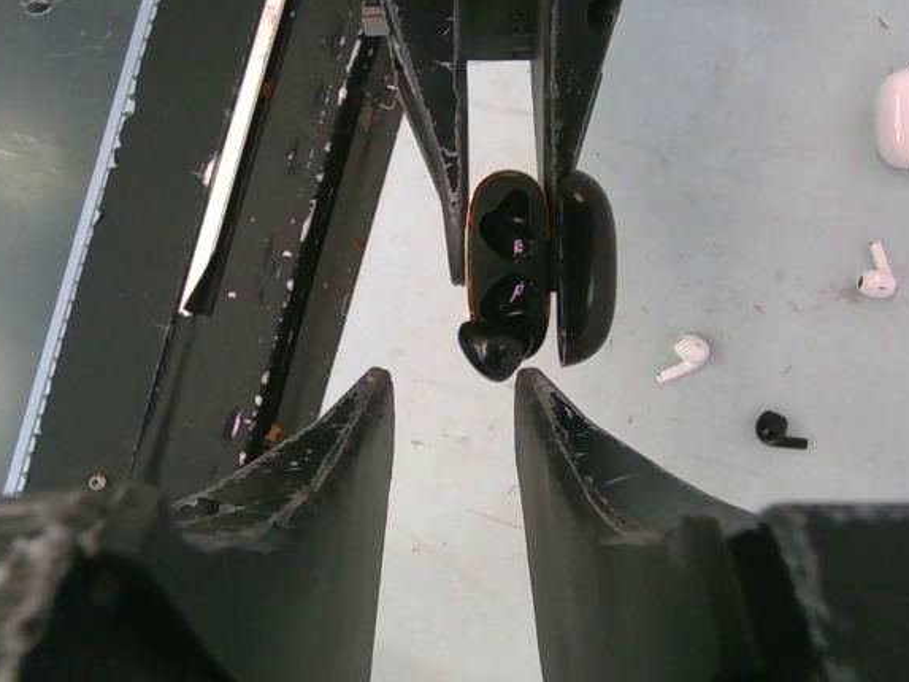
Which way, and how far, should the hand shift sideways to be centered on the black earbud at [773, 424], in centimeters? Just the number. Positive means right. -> 17.3
